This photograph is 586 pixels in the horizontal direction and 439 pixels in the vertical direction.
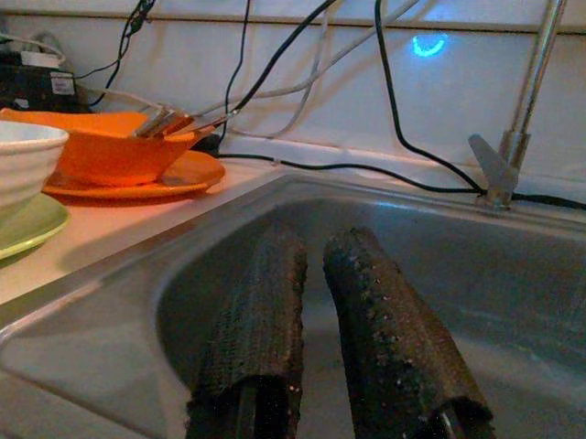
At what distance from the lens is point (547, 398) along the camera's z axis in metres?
0.383

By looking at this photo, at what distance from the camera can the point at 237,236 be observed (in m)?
0.313

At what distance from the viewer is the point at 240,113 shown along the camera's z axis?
0.556 metres

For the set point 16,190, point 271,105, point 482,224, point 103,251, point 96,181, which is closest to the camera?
point 16,190

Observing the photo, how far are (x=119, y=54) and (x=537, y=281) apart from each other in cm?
68.0

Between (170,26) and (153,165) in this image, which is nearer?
(153,165)

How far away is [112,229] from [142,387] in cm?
17.2

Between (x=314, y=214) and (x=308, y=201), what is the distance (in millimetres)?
16

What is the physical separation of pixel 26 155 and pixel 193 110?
42.1 cm

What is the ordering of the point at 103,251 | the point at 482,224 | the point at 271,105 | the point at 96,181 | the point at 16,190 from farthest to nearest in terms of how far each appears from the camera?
the point at 271,105 → the point at 482,224 → the point at 96,181 → the point at 103,251 → the point at 16,190

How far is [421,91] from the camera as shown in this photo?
46.6cm

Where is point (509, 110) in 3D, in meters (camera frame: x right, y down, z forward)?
(0.262, -0.127, 0.438)

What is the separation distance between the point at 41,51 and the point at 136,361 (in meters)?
0.735

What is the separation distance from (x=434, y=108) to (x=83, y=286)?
1.430ft

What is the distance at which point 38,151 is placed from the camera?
18.9 cm

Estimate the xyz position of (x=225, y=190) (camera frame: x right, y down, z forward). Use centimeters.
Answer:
(-7.3, -2.8, 40.9)

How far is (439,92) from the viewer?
45.9 centimetres

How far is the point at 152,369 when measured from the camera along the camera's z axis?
5.65 inches

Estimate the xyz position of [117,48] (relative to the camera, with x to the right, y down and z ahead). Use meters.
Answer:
(-0.290, -0.278, 0.608)

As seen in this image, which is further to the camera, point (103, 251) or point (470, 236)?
point (470, 236)

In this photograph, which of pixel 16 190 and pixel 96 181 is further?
pixel 96 181

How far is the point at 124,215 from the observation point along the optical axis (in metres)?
0.305

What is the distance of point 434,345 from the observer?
60mm
